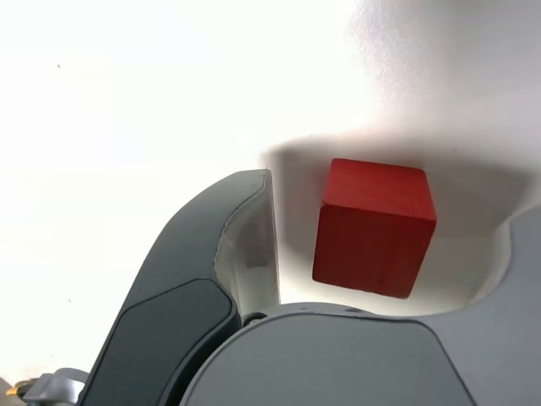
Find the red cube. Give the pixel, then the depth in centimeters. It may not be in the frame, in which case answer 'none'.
<375, 227>, 11.4 cm
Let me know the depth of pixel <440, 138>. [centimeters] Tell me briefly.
Estimated at 13.3 cm.
